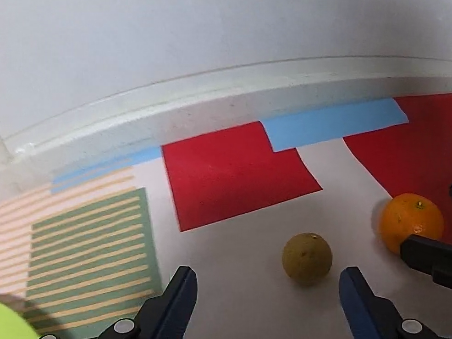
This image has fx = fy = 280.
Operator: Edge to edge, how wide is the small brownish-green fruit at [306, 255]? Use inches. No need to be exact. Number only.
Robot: 1
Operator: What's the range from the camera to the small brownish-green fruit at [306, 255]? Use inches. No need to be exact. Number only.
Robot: 6
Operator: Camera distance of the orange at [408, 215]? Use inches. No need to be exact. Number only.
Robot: 6
